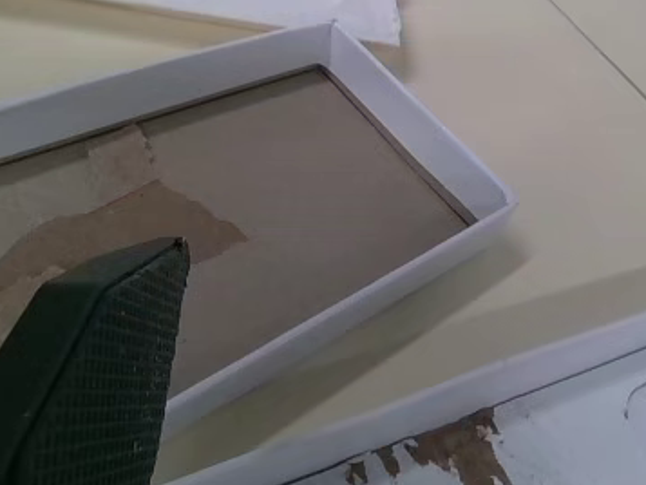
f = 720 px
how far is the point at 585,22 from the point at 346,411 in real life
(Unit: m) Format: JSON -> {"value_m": 0.248}
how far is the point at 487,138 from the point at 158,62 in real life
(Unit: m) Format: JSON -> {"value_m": 0.119}
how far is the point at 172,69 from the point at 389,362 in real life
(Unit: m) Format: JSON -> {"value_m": 0.111}
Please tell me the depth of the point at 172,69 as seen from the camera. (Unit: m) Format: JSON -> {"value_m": 0.221}
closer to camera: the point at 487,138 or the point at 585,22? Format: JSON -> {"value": "point at 487,138"}
